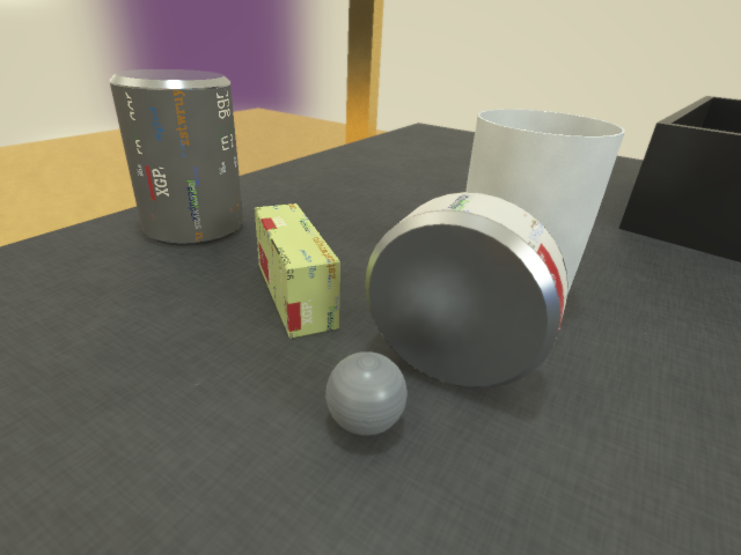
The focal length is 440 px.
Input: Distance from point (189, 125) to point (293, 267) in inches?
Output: 5.4 inches
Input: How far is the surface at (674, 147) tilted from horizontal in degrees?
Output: 90°
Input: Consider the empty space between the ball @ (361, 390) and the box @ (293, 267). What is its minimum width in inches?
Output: 1.9 inches
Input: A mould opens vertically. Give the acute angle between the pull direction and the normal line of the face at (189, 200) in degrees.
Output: 90°
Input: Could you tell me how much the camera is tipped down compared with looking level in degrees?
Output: 30°
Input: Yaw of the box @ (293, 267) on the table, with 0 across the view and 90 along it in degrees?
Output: 67°
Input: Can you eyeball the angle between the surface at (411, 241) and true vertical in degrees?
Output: 0°
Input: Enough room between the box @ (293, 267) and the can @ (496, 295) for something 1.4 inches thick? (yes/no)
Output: No
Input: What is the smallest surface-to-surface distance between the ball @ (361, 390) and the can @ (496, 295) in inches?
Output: 0.8 inches
